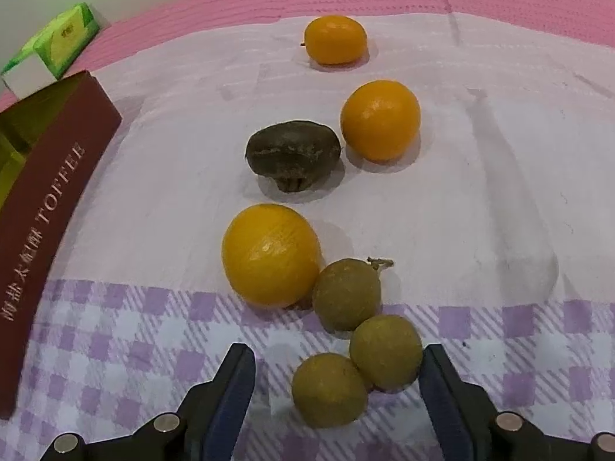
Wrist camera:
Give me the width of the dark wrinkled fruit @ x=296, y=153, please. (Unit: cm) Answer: around 4.0 cm
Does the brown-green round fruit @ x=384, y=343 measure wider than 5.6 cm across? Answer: no
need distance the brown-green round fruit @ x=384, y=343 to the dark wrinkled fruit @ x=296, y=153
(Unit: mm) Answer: around 83 mm
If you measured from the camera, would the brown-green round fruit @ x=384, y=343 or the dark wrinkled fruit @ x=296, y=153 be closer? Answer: the brown-green round fruit
